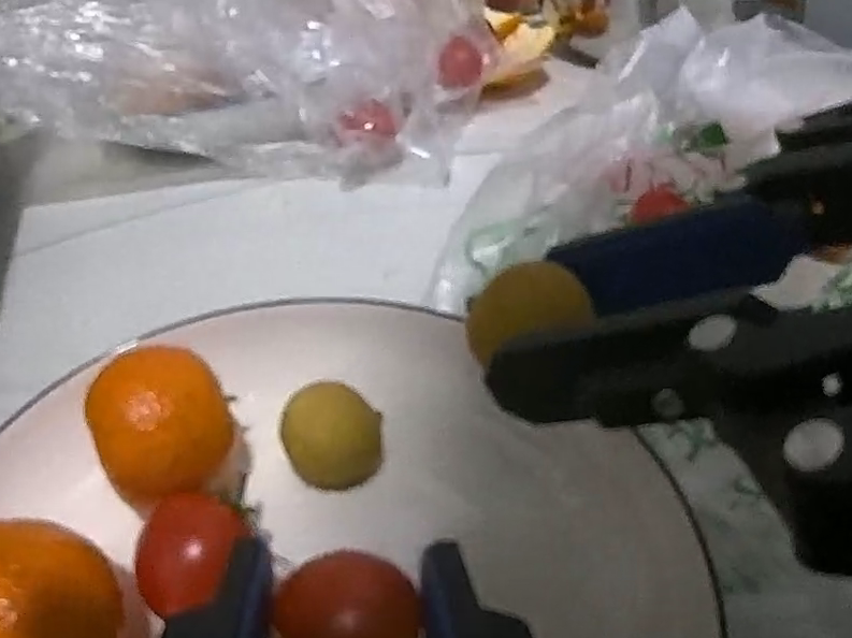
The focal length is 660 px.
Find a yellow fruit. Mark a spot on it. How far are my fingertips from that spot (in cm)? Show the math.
Where the fingertips would meet: pixel (338, 568), depth ≈ 13.1 cm
Yellow fruit: pixel (332, 433), depth ≈ 14.9 cm
Forward = object depth − fingertip depth = 14.9 − 13.1 = 1.8 cm
Right of the fingertips ≈ -0.1 cm
Down from the fingertips ≈ -2.7 cm
Distance = √(forward² + right² + down²) = √(1.8² + (-0.1)² + (-2.7)²) = 3.2 cm
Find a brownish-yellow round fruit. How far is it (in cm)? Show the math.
Pixel: (524, 322)
Edges: (465, 332), (579, 282)
Size in the image = √((579 − 465)² + (332 − 282)²) = 124 px
Real size ≈ 2.5 cm
Depth = focal length × real size / size in the image = 660 × 2.5 / 124 = 13.3 cm
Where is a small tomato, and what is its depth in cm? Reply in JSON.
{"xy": [189, 552], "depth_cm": 12.6}
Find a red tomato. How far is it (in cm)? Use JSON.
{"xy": [346, 636], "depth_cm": 10.8}
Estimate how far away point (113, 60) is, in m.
0.275
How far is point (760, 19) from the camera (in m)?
0.171
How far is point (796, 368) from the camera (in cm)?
6.6
